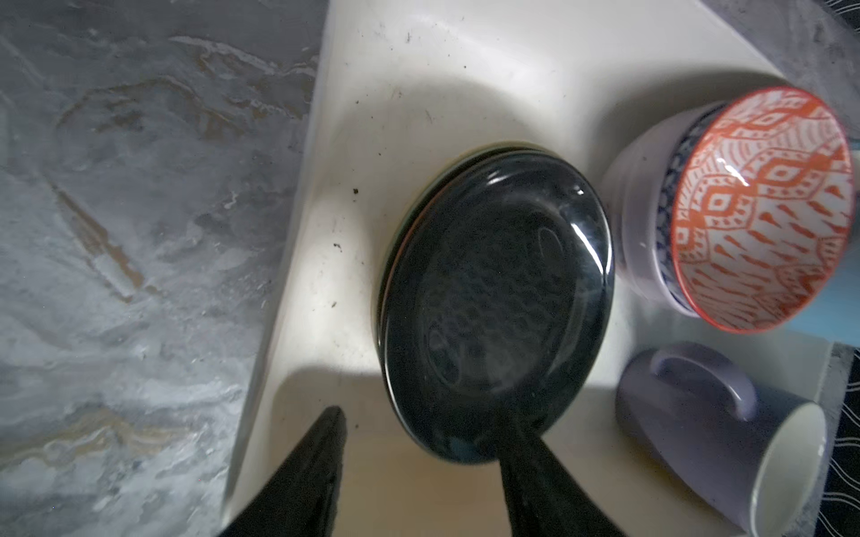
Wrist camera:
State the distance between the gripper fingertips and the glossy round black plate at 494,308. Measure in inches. The straight-line distance between the gripper tips and the glossy round black plate at 494,308 is 3.0 in.
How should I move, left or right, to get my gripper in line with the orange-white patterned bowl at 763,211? In this image, the orange-white patterned bowl at 763,211 sits on the gripper's right.
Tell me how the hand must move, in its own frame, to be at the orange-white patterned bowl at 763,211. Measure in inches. The hand-frame displacement from the fingertips to the orange-white patterned bowl at 763,211 is 8.5 in right, 1.0 in up and 4.5 in forward.
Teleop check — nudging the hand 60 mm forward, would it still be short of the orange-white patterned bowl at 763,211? yes
